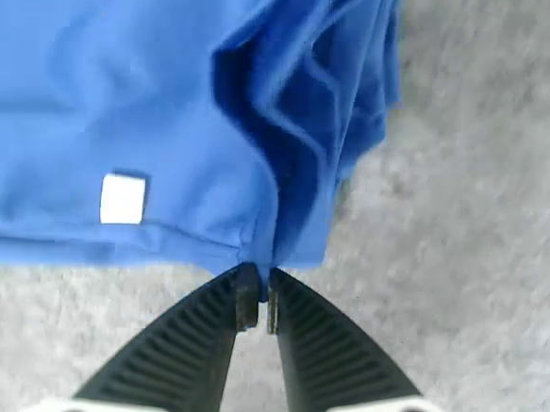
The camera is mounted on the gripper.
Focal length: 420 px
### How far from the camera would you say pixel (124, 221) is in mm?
Roughly 183 millimeters.

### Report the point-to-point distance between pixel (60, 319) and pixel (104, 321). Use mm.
Roughly 22 millimeters.

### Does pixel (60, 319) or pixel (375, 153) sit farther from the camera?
Pixel (60, 319).

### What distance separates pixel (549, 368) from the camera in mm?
Roughly 219 millimeters.

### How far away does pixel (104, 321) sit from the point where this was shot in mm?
Roughly 222 millimeters.

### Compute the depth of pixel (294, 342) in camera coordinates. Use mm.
Roughly 100 millimeters.

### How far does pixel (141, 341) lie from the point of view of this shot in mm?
Roughly 95 millimeters.

